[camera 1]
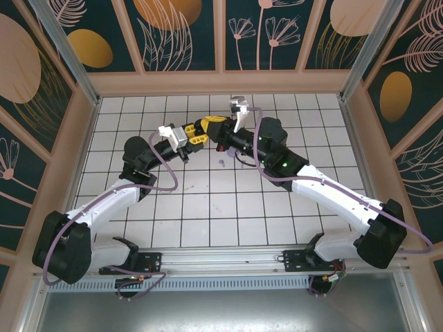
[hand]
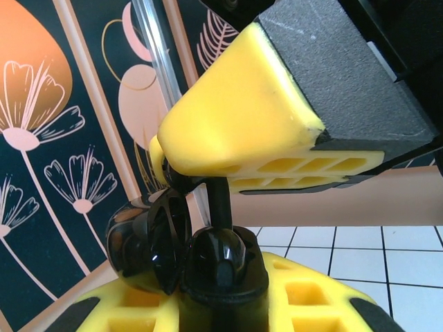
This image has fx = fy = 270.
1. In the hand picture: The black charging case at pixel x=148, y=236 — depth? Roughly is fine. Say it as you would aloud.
six centimetres
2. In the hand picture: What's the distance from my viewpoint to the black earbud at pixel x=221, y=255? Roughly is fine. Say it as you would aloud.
six centimetres
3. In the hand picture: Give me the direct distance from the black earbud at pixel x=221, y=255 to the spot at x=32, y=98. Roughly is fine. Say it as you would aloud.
fifty-nine centimetres
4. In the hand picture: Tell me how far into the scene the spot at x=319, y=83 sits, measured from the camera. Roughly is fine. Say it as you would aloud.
seven centimetres
